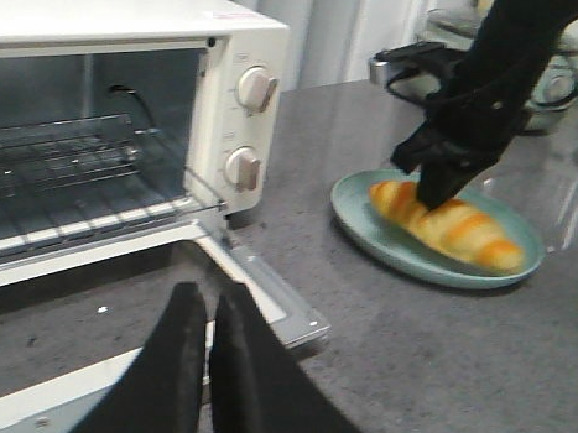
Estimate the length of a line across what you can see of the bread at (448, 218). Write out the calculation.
True size: about 5.2 cm
Edge pixels: (435, 251), (456, 199)
Apparent size = sqrt((456 - 435)^2 + (251 - 199)^2) = 56 px
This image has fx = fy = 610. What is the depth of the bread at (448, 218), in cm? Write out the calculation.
Distance from the camera = focal length * true size / apparent size = 610 * 5.2 / 56 = 56.6 cm
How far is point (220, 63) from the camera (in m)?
0.477
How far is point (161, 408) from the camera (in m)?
0.072
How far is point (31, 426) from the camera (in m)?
0.321
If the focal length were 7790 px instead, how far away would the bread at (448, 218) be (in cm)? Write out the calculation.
Distance from the camera = focal length * true size / apparent size = 7790 * 5.2 / 56 = 723.4 cm
